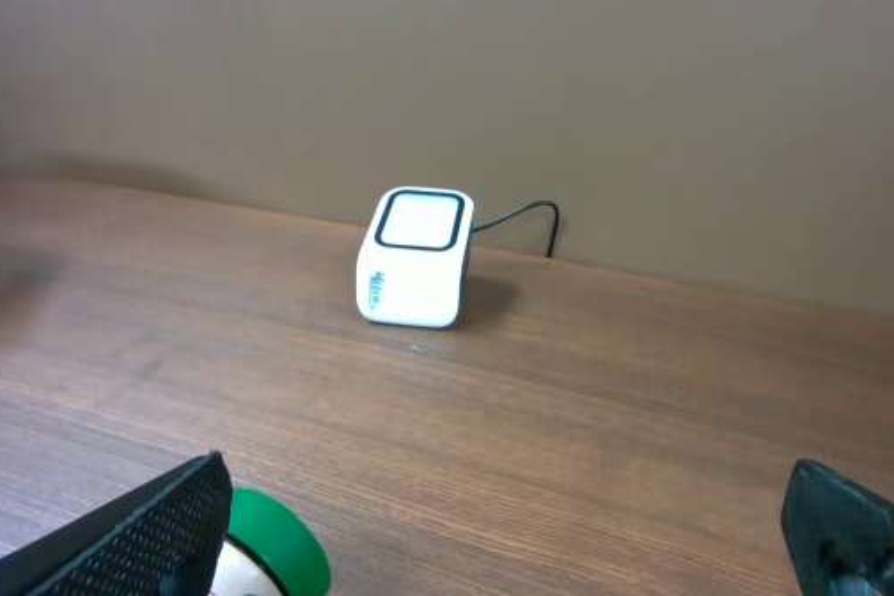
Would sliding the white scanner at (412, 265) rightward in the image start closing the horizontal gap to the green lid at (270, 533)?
no
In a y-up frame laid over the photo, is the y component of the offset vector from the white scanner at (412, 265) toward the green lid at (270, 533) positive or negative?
negative
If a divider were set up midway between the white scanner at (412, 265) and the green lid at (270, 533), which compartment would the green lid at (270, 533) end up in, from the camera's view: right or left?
left
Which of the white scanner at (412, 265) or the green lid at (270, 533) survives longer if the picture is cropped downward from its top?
the green lid
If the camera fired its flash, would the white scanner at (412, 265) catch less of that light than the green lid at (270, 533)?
yes
